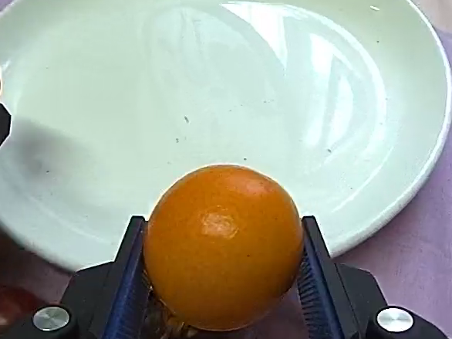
The white plate near <151, 62> stays where it is. Does the mandarin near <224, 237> need to be moved left or right to reach it?
left
Would you say the white plate near <151, 62> is farther from the viewer than the mandarin, or closer to the viewer?
farther
is the mandarin more than 7 cm across
Yes or no?
no
Relative to the photo, should the mandarin be pushed down or up so it arrives at the white plate near <151, 62>?
up
